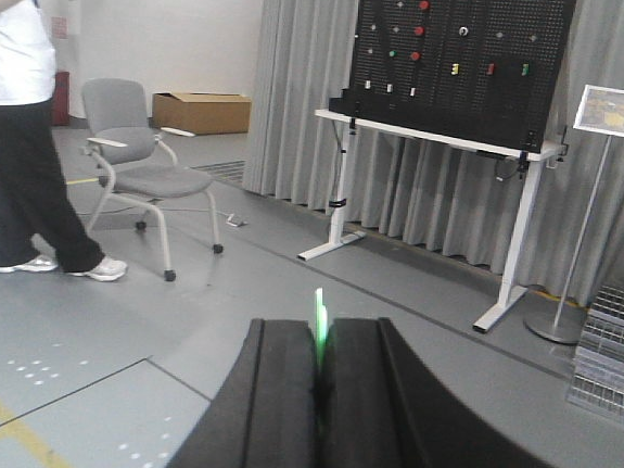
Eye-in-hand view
The camera depth at the spot at pixel (533,106) is 7.2 feet.
How much farther the spot at pixel (589,74) is than the spot at pixel (104,416) from the camera: 3.1 feet.
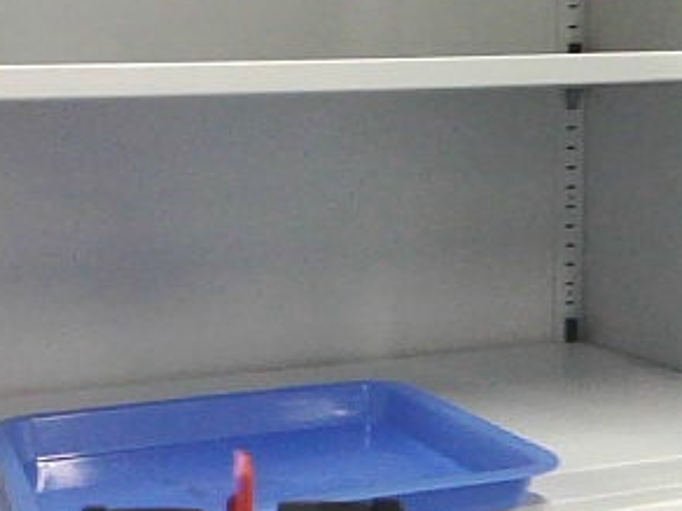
The camera depth at the spot at pixel (260,442) is 2.7 feet.
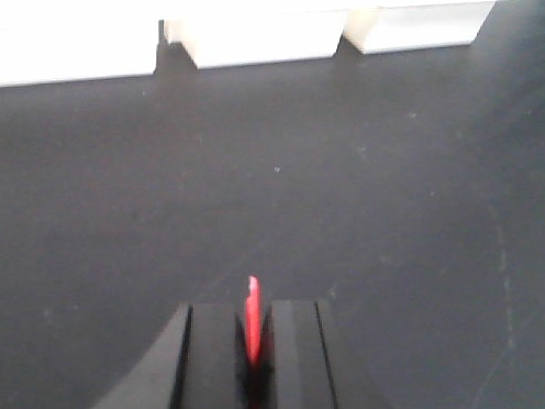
The camera depth at the spot at pixel (78,343) is 0.8 feet.
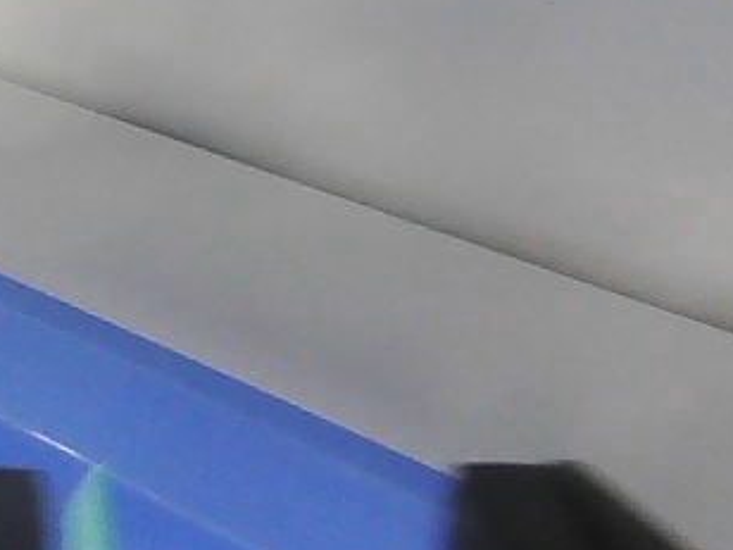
The camera depth at the spot at pixel (301,222) is 1.5 feet.
